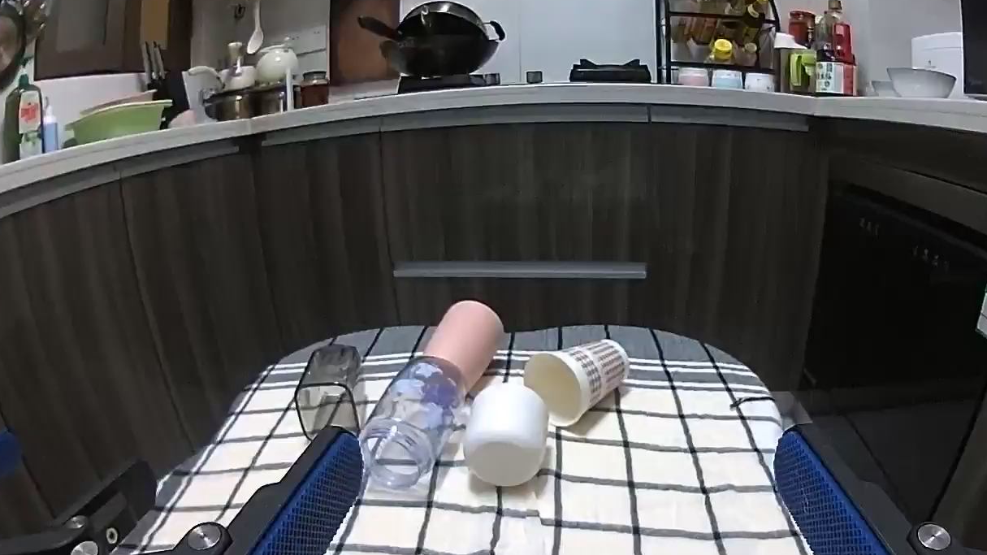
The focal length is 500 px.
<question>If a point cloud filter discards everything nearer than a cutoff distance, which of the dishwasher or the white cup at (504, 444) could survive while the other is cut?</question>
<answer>the dishwasher</answer>
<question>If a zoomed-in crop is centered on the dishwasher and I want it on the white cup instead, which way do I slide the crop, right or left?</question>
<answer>left</answer>
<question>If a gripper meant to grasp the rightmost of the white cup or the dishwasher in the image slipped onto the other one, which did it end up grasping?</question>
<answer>the white cup</answer>
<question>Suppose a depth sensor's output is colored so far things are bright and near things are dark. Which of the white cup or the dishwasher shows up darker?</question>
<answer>the white cup</answer>
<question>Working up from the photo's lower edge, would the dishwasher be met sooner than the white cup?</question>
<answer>no</answer>
